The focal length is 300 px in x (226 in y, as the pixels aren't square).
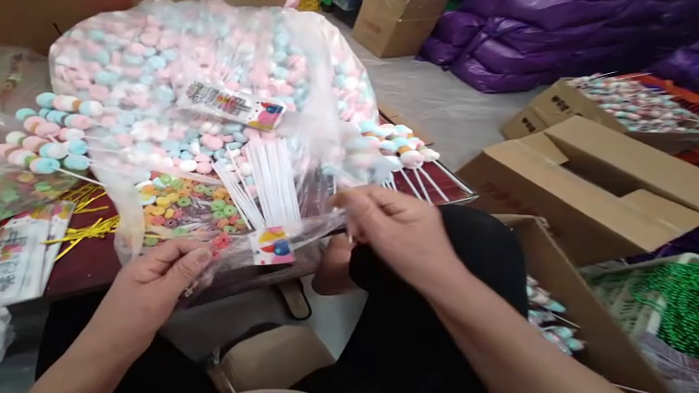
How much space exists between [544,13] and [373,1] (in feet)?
2.660

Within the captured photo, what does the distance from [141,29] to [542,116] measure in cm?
151.9

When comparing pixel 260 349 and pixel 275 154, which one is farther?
pixel 260 349

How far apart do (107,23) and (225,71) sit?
20.1 centimetres

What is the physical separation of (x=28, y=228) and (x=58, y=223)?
3.4 centimetres

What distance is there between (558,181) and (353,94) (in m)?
0.836

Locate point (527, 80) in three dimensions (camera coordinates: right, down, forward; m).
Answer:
(0.876, -0.816, 1.819)

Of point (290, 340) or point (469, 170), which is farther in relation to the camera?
point (469, 170)

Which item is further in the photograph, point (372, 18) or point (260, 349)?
point (372, 18)

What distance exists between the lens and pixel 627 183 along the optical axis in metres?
1.172

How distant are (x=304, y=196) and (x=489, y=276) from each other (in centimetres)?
21.2

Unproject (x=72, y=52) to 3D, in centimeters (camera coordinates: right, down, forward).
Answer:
(-37.2, -26.0, 29.0)

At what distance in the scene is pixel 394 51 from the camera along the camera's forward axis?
1908 millimetres

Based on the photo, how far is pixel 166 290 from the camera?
0.210 metres

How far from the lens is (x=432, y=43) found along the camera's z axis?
6.277 feet

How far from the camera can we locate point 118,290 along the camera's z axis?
7.74 inches

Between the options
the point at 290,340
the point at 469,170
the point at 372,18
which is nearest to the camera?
the point at 290,340

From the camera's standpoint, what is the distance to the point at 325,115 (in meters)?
0.419

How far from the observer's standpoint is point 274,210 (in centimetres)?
38.2

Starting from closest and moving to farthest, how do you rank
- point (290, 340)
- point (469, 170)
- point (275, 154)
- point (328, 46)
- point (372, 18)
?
point (275, 154) < point (328, 46) < point (290, 340) < point (469, 170) < point (372, 18)

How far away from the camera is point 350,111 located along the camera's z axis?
465 millimetres

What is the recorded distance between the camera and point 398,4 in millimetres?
1585

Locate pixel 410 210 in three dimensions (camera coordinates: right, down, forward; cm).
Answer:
(4.2, 1.2, 26.0)
